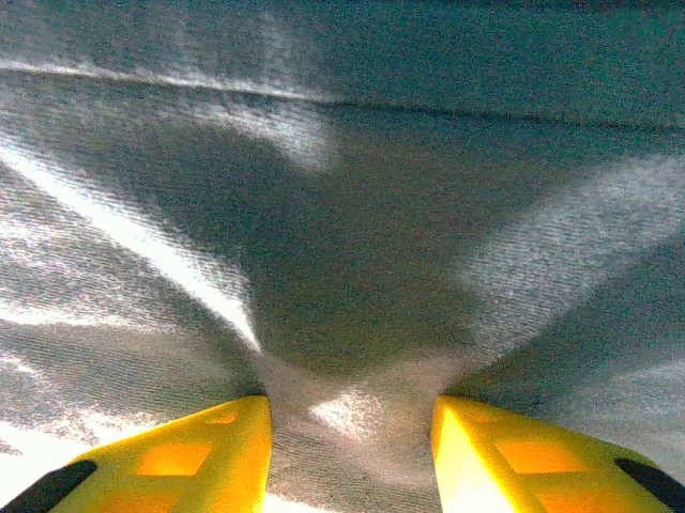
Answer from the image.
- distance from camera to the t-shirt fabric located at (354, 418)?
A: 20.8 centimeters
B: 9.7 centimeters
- B
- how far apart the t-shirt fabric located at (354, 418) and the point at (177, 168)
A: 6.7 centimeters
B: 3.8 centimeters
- A
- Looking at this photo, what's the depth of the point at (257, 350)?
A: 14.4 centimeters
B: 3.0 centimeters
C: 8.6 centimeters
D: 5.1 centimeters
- C
